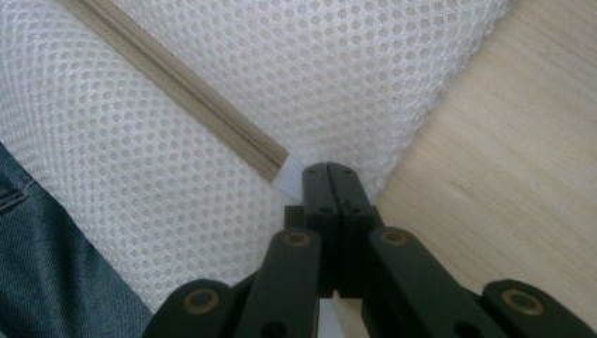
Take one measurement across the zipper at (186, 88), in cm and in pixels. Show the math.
Physical size ~ 1.1 cm
Edge pixels: (176, 101), (198, 76)
Size in the image = sqrt((198 - 176)**2 + (101 - 76)**2) = 33 px
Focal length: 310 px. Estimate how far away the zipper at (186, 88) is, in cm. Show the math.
Depth = focal length * physical size / size in the image = 310 * 1.1 / 33 = 10.3 cm
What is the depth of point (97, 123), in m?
0.095
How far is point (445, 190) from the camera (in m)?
0.106
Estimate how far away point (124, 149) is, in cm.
9.4
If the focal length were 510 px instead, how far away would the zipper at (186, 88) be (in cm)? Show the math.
Depth = focal length * physical size / size in the image = 510 * 1.1 / 33 = 17.0 cm
